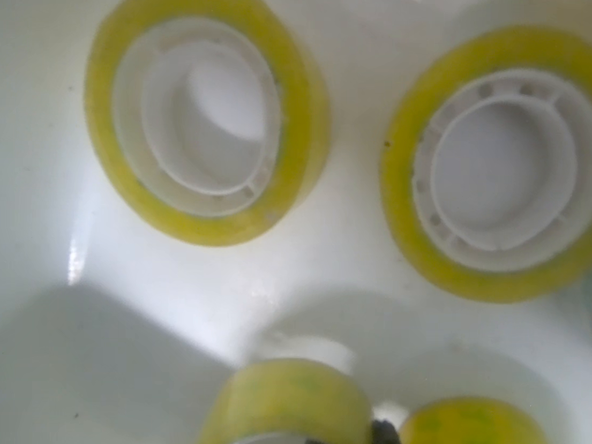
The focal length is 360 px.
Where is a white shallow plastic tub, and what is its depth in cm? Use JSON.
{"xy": [49, 336], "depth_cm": 10.6}
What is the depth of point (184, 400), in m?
0.11
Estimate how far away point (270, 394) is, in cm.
8.3
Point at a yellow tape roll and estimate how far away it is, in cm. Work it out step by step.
Location: (216, 216)
Opposite edges: (113, 185), (290, 33)
Size in the image = √((290 − 113)² + (185 − 33)²) = 233 px
Real size ≈ 4.7 cm
Depth = focal length × real size ÷ size in the image = 360 × 4.7 ÷ 233 = 7.3 cm
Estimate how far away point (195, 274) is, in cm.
10.1
